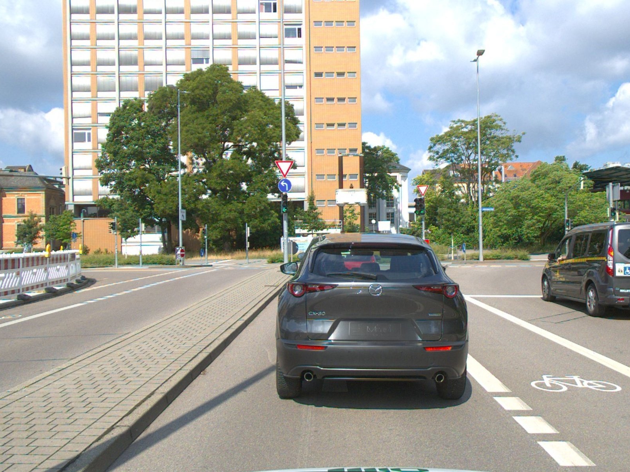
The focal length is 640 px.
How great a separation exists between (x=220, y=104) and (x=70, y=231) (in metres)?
24.7

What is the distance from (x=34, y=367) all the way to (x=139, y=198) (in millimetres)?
61948

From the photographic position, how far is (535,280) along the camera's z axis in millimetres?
22144

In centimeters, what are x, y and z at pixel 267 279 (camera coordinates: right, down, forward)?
(-150, 133, 2032)

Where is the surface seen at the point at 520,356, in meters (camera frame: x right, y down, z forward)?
(2.64, 1.48, 8.06)

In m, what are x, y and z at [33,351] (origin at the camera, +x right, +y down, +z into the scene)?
(-3.89, 1.52, 8.99)

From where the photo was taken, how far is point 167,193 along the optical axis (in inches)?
2501

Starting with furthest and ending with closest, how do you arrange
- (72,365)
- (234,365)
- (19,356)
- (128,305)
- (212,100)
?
(212,100), (128,305), (19,356), (234,365), (72,365)

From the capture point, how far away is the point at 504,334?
32.8 ft

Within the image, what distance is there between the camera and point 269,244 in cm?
7351

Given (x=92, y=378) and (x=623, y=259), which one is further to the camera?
(x=623, y=259)

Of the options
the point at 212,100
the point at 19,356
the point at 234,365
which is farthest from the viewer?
the point at 212,100

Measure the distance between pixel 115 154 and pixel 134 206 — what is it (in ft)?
19.0

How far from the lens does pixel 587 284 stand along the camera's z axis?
493 inches

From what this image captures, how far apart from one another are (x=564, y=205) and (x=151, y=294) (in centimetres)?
4528

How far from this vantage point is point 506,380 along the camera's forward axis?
6922 mm

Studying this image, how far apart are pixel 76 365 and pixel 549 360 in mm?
5567

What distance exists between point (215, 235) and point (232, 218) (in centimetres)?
240

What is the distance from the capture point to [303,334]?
17.6 ft

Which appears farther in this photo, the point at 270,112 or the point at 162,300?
the point at 270,112

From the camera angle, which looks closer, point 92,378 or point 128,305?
point 92,378

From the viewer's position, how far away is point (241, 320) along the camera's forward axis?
35.0 feet

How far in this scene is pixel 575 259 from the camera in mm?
13523
